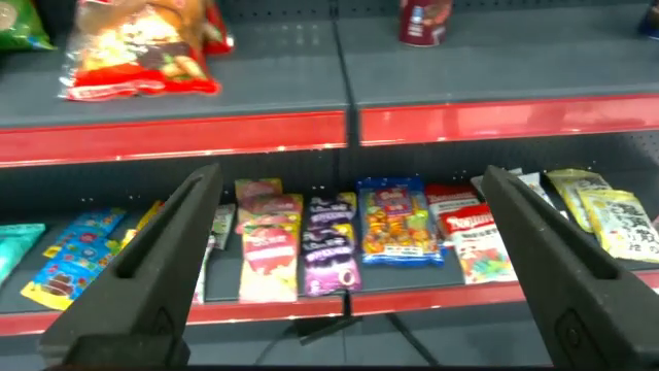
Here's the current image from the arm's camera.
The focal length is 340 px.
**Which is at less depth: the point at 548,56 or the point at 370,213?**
point at 548,56

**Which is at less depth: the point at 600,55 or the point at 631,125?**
point at 631,125

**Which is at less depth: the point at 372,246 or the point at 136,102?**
point at 136,102

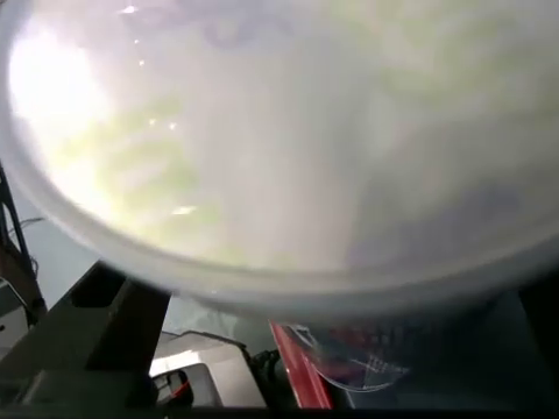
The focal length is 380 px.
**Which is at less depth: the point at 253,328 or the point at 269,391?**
point at 269,391

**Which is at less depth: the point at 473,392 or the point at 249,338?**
point at 473,392

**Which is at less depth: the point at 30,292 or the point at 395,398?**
point at 395,398

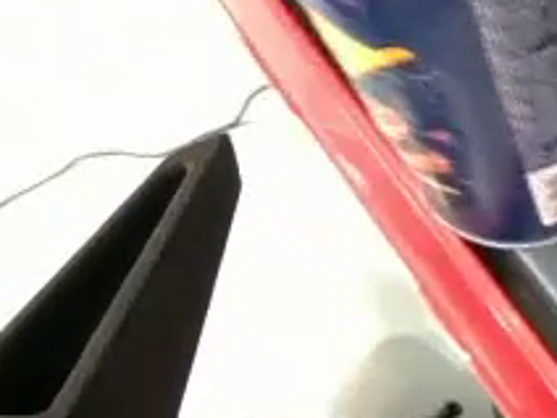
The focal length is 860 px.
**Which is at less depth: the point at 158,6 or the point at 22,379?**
point at 22,379

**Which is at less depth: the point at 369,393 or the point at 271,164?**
point at 369,393

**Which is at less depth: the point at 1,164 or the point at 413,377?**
point at 413,377

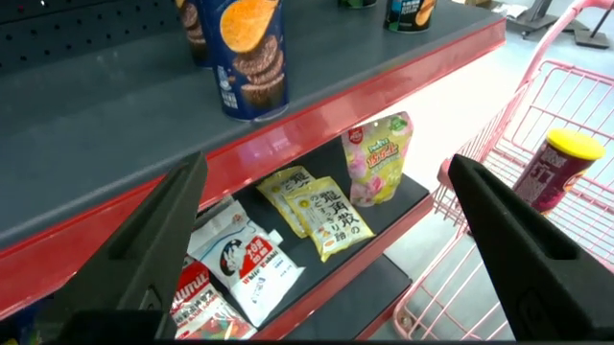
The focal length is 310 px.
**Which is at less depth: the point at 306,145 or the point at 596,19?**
point at 306,145

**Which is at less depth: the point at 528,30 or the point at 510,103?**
point at 510,103

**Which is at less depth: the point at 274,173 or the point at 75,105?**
point at 75,105

